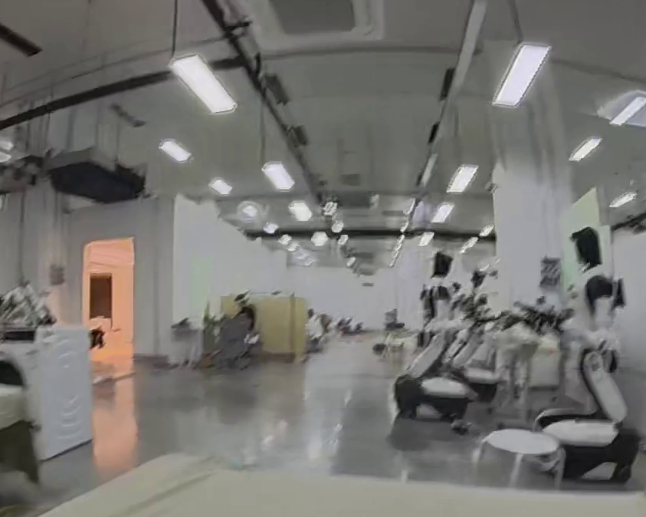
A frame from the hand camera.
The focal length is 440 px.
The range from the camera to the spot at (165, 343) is 23.6 feet.
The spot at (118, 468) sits 7.0 feet from the camera.
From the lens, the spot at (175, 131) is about 30.3 feet away.
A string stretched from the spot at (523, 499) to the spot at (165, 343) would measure 23.3 feet.
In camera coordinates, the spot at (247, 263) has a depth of 28.4 feet.
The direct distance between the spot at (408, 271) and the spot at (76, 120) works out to 23.6 feet.
